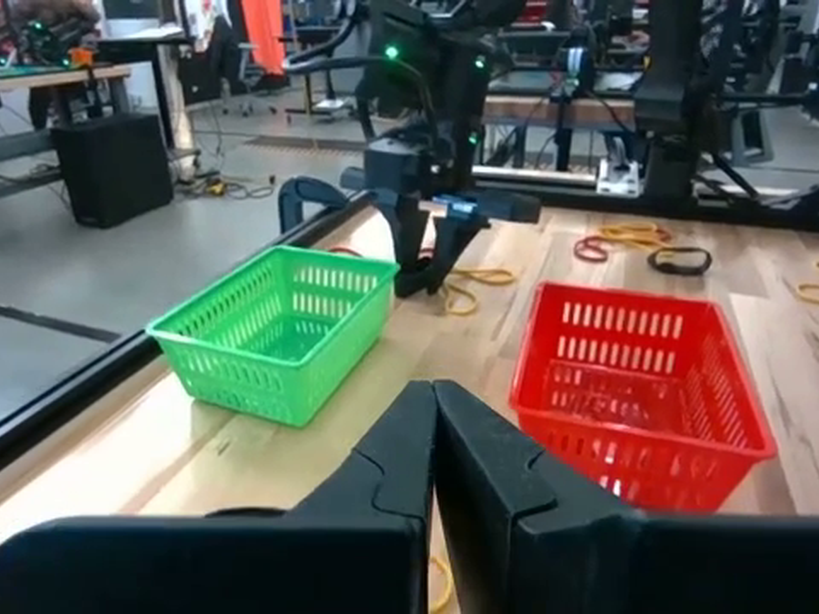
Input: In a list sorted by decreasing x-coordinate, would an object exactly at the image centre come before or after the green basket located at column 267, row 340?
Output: before
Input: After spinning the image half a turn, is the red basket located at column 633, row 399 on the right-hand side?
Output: no
